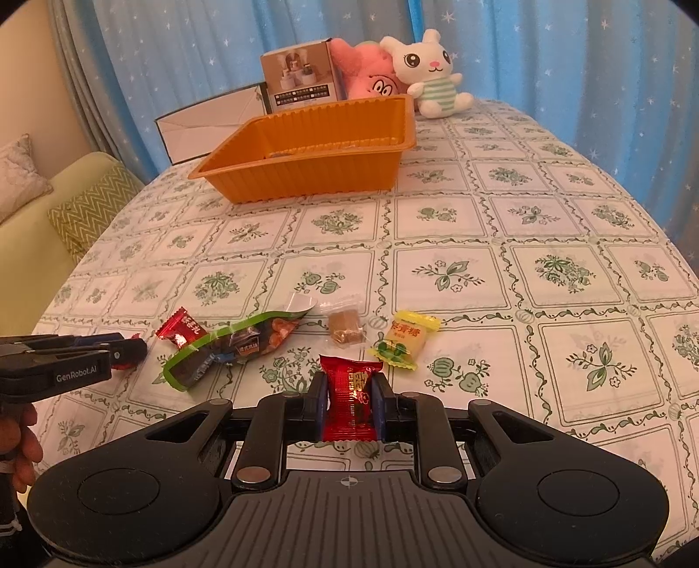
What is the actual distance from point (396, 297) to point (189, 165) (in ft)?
1.99

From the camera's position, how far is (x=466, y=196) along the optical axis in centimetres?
32.2

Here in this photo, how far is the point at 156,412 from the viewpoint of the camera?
201 mm

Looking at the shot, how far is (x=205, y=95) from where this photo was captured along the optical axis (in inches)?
35.13

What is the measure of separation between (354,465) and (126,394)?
19.4 centimetres

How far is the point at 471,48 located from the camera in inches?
21.87

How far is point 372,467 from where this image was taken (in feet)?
0.51

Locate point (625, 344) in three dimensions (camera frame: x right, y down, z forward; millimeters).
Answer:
(193, 29, 166)

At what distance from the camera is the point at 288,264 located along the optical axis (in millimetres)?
291

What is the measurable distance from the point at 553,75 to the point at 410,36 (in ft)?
1.24

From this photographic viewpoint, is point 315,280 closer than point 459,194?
Yes

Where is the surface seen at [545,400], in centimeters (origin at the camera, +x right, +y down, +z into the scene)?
(11.4, 5.7, 15.9)

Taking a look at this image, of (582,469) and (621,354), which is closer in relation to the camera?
(582,469)

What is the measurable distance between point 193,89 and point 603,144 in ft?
4.29

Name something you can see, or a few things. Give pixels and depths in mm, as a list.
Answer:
- tablecloth [503,227]: 276 mm
- long green-edged pouch [236,345]: 204 mm
- dark red candy [352,400]: 131 mm
- brown cube [345,330]: 214 mm
- yellow candy [404,341]: 196 mm

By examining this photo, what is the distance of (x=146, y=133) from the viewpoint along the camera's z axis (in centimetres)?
109.6

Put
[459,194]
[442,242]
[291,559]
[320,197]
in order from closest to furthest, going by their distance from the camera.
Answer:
[291,559], [442,242], [459,194], [320,197]

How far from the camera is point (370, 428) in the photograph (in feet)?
0.40
